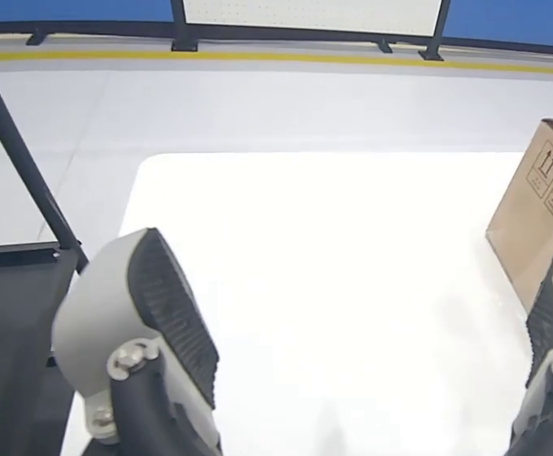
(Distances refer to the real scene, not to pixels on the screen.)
Question: dist point (398, 453) to point (195, 29)?
Answer: 2.39 m

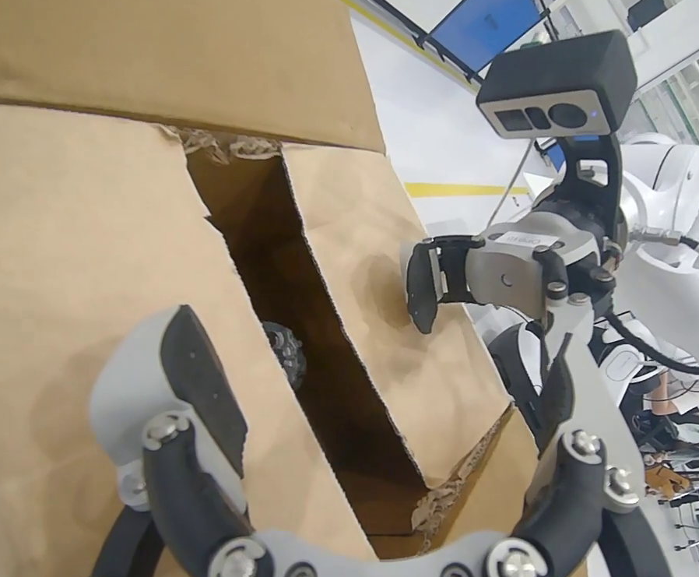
Question: dist point (141, 114) to point (293, 478)?
Answer: 0.16 m

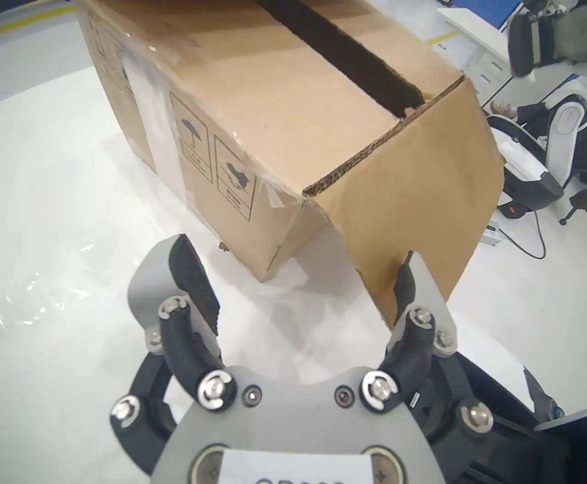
Question: dist point (338, 264) to point (272, 271)?
Answer: 0.09 m

